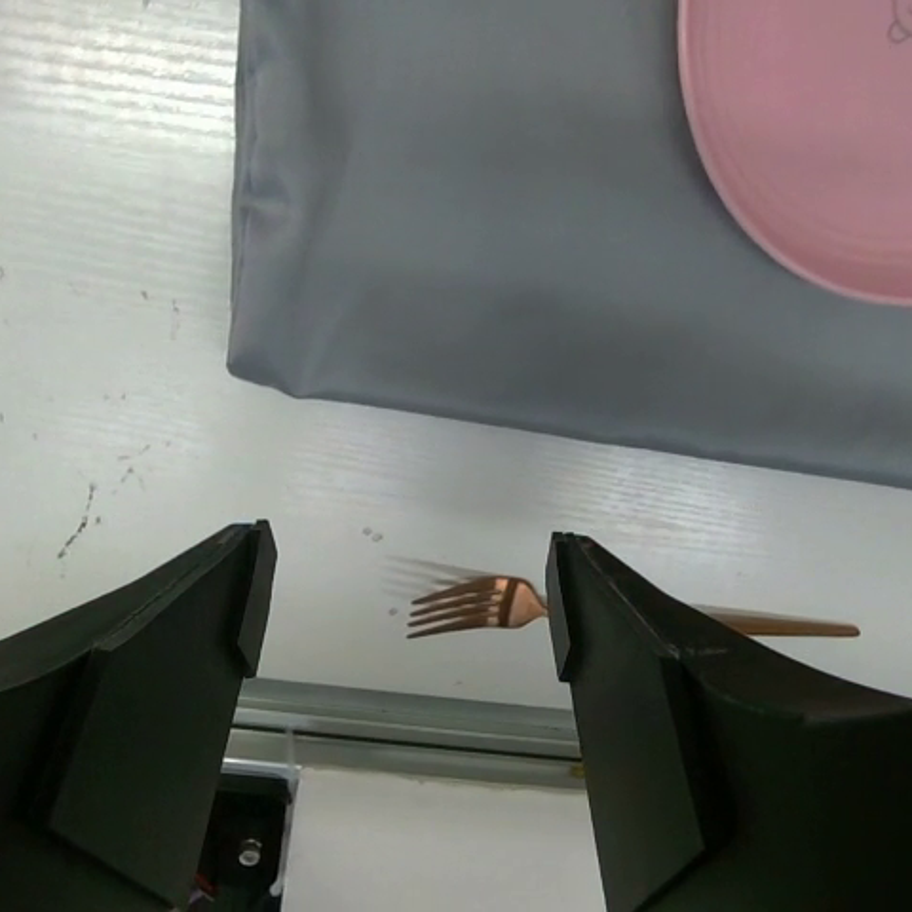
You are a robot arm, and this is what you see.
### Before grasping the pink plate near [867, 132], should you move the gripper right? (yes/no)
Yes.

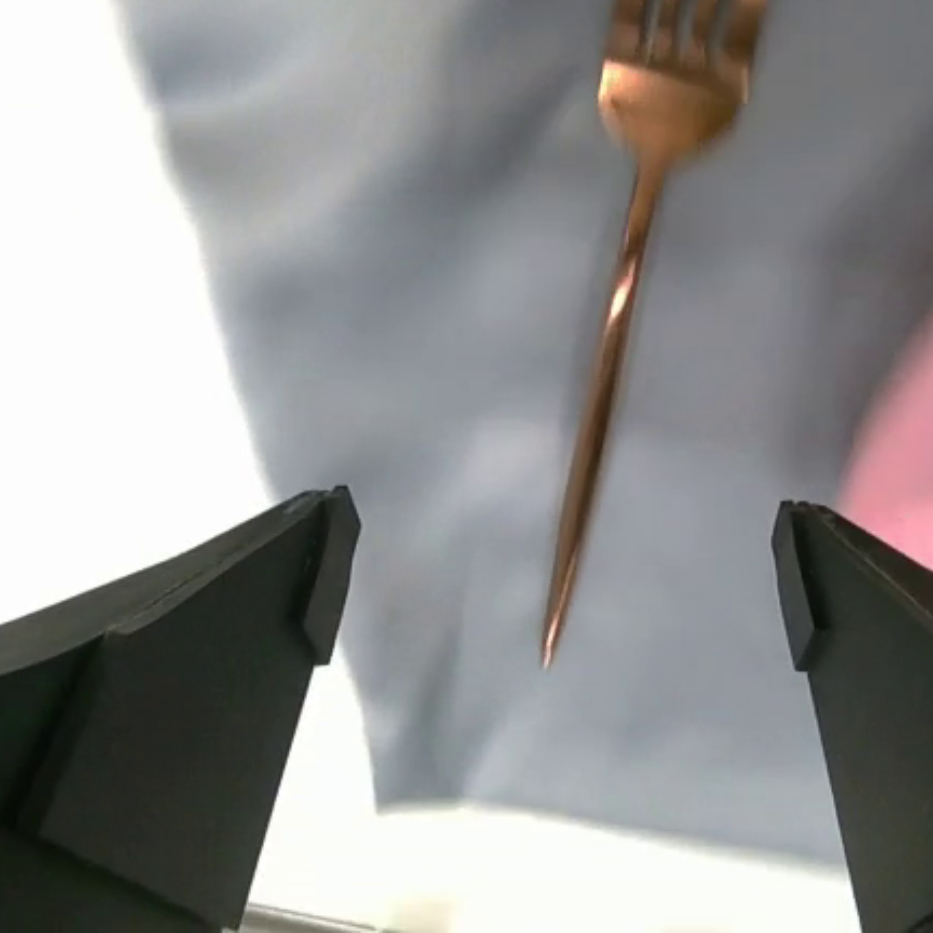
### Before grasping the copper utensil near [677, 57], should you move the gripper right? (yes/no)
Yes.

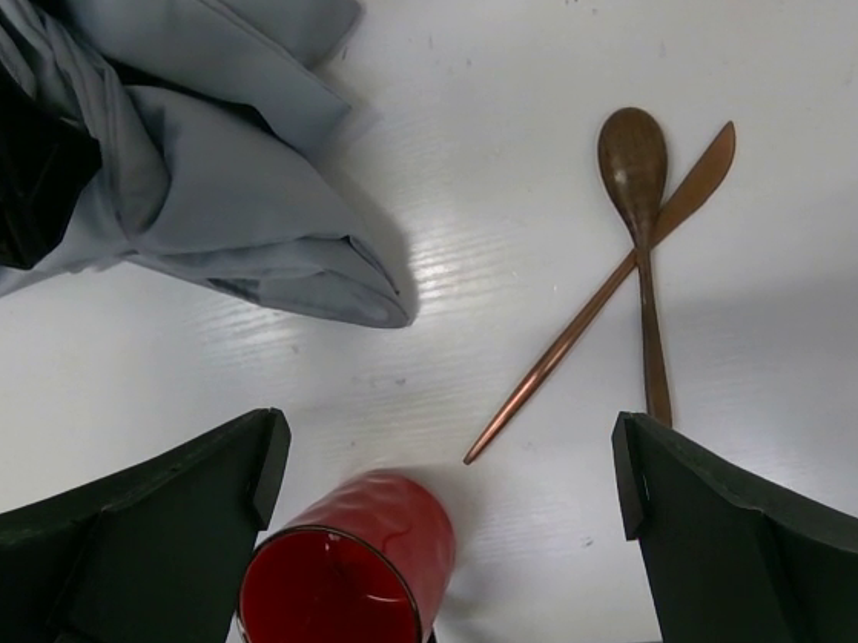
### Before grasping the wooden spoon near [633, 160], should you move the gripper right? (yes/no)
Yes.

